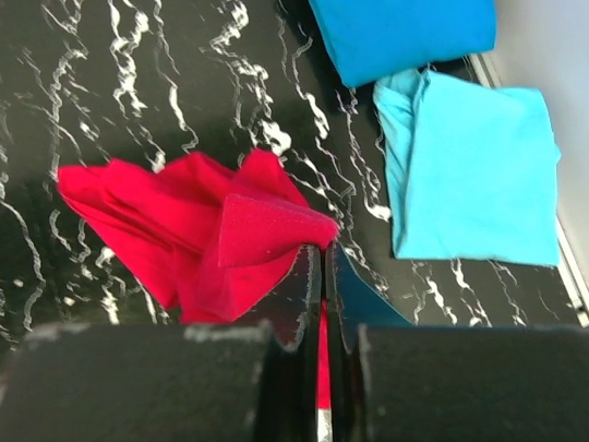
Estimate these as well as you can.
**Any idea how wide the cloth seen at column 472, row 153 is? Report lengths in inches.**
7.6

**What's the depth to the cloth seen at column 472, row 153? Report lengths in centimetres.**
46.9

